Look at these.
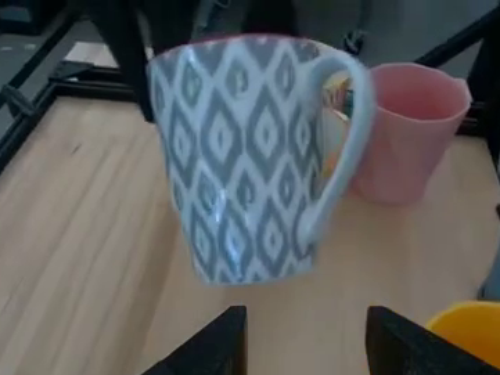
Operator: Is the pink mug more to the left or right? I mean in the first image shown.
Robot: right
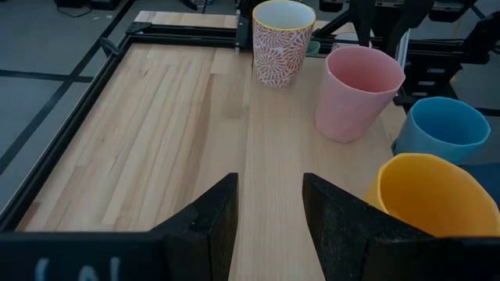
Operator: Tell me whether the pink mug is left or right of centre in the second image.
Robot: right
